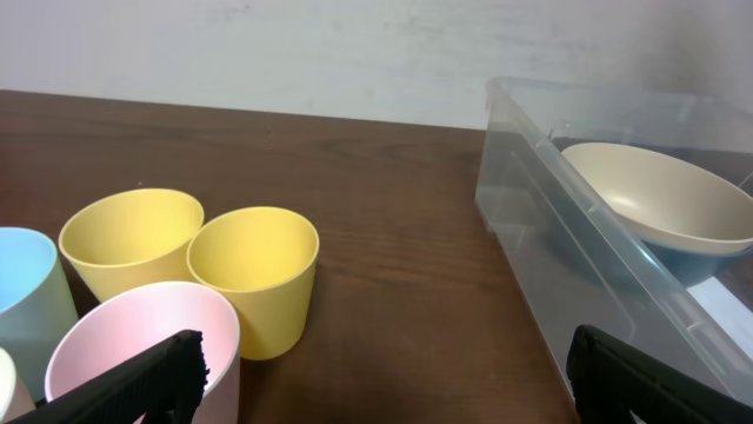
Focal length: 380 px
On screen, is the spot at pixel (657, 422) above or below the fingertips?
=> The spot at pixel (657, 422) appears below the fingertips in the camera image.
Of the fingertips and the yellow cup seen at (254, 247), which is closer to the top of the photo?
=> The yellow cup seen at (254, 247) is nearer the top of the photo than the fingertips.
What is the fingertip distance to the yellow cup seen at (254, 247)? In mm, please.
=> Right now, the yellow cup seen at (254, 247) is 200 millimeters from the gripper tips.
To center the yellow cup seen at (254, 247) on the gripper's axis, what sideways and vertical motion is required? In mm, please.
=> Aligning the claw with the yellow cup seen at (254, 247) in the tool frame takes 89 millimeters to the left and 71 millimeters down.
